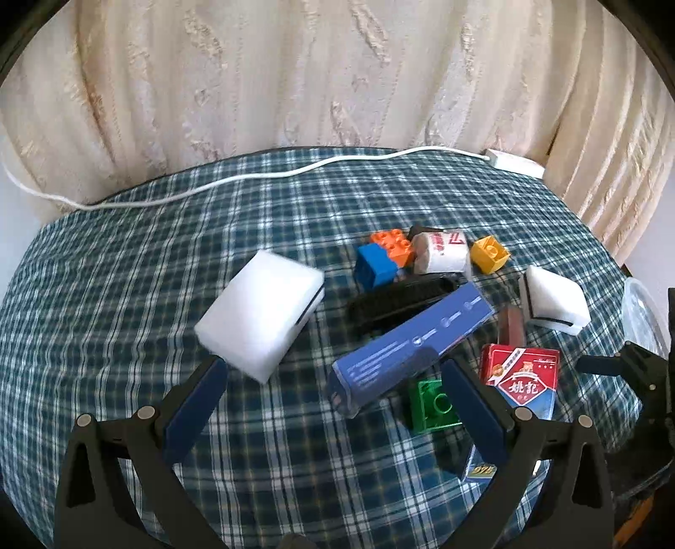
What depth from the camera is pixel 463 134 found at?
0.394 m

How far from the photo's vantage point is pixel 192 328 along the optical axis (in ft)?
0.600

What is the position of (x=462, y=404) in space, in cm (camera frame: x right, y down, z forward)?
(4.9, 4.7, 8.1)

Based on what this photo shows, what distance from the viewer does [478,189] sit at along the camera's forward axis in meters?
0.345

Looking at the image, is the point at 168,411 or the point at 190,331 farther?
the point at 190,331

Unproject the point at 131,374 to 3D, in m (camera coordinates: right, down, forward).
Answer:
(-0.162, 0.075, 0.150)

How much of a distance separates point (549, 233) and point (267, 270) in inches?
15.81

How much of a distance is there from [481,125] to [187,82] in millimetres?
518

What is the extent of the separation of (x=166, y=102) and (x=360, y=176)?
12.60 inches

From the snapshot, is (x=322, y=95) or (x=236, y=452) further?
(x=322, y=95)

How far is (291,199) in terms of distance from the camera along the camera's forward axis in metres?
0.296

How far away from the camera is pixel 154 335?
0.574 feet

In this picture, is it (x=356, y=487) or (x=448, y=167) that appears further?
(x=448, y=167)

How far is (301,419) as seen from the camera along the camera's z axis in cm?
14.5

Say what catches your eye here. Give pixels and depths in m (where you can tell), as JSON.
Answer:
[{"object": "red card box", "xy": [523, 376], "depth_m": 0.119}, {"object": "long blue box", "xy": [414, 342], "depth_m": 0.118}, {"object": "white cable", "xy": [255, 175]}, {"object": "green brick", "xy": [433, 406], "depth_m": 0.133}, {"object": "large white sponge", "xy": [262, 308], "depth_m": 0.164}, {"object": "clear container", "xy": [641, 313]}]

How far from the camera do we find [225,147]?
35.2cm

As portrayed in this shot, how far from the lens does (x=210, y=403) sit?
0.269ft

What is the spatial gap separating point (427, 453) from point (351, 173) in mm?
342
